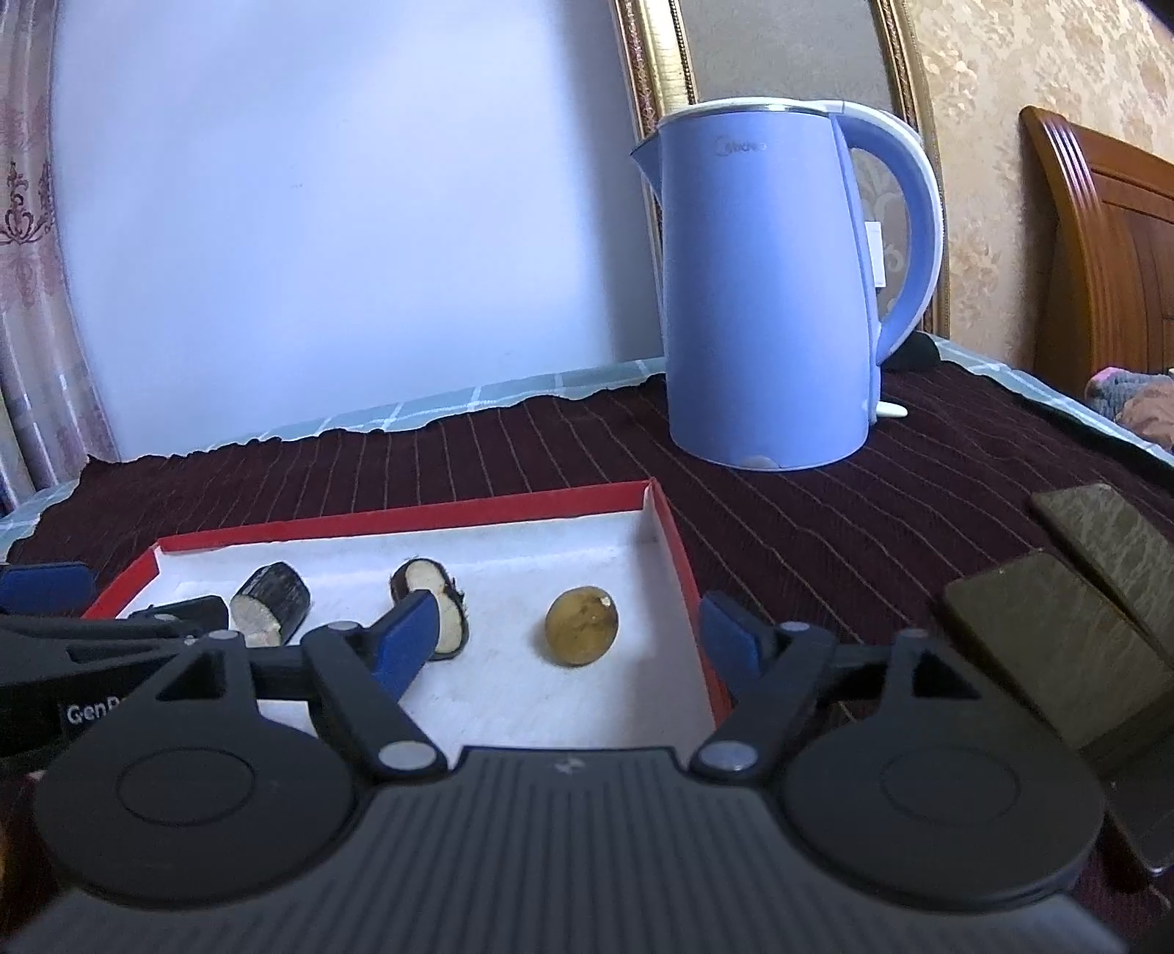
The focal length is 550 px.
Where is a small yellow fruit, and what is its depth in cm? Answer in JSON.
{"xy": [580, 621], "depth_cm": 19.8}
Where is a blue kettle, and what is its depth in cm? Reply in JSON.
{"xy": [776, 339], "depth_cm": 30.1}
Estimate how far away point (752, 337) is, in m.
0.305
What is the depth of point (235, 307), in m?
0.793
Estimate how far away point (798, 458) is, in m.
0.320
